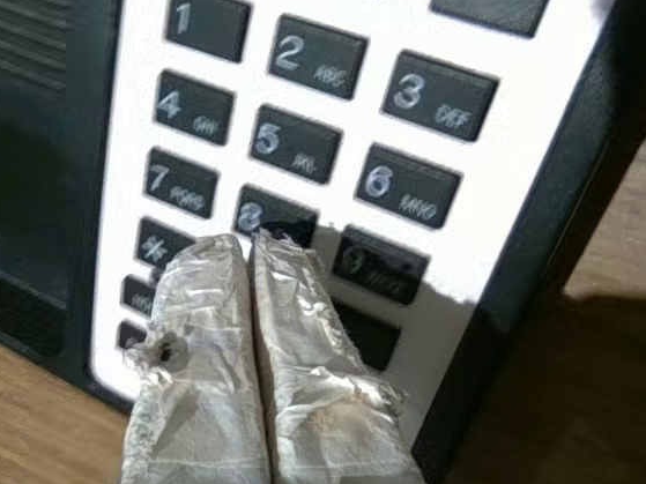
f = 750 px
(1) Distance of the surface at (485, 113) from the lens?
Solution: 4.7 inches
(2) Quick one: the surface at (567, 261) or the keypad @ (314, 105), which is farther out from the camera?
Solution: the surface at (567, 261)
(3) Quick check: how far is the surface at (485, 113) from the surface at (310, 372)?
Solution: 1.9 inches
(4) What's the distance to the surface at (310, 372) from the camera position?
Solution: 3.9 inches
